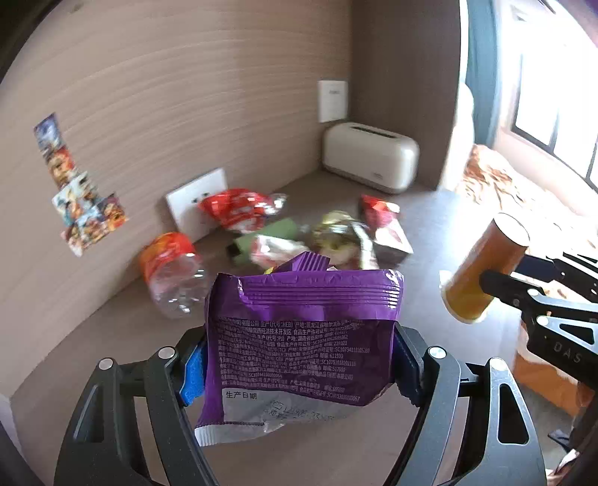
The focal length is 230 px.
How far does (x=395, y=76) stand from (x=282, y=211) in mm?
342

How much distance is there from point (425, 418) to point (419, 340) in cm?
4.2

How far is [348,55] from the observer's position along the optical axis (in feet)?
1.078

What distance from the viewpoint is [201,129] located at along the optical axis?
232mm

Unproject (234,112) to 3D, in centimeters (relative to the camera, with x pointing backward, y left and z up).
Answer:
(-25.1, 8.4, 17.8)

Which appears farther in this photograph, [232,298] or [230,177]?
[230,177]

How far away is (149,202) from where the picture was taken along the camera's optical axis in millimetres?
227

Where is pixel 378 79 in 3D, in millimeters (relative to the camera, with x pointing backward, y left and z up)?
(-339, -156, 333)

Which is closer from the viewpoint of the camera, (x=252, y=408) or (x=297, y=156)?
(x=252, y=408)

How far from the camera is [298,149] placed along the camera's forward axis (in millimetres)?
375

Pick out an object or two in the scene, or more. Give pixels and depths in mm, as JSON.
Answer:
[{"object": "crinkled purple foil snack bag", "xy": [303, 337], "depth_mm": 82}]

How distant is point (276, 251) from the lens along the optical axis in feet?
0.739

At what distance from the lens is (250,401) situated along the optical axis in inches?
3.17

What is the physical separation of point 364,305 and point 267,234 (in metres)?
0.206

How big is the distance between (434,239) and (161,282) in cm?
35.3

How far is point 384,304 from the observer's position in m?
0.080

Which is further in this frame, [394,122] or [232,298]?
[394,122]

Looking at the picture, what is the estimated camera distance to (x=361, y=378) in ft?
0.255
